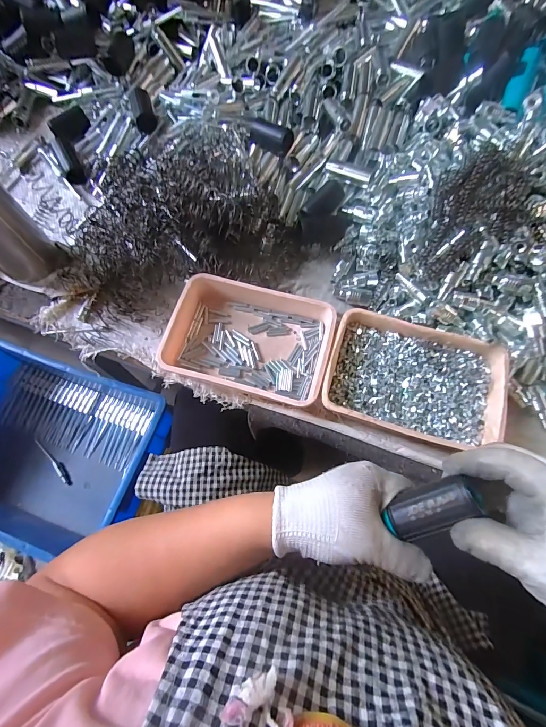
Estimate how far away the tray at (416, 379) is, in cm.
42.3
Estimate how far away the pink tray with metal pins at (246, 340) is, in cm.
44.7
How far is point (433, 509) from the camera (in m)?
0.245
